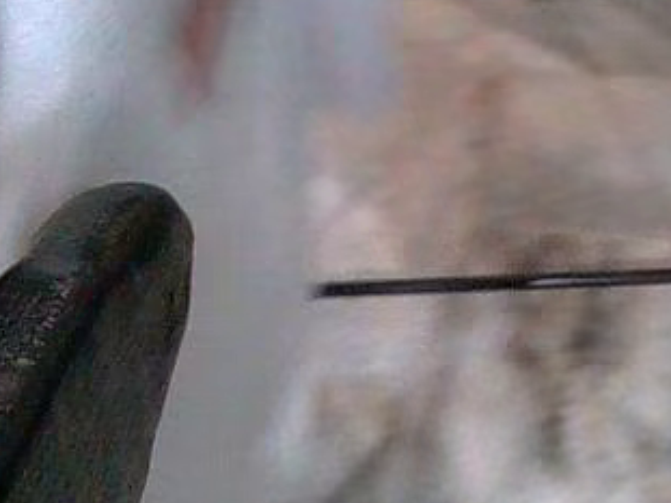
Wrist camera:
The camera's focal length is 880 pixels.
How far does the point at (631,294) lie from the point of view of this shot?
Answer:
96 cm
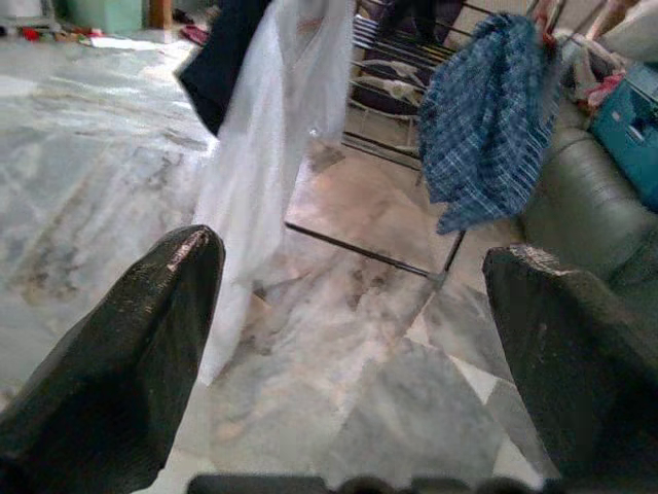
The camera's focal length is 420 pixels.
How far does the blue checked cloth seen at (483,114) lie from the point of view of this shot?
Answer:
59 cm
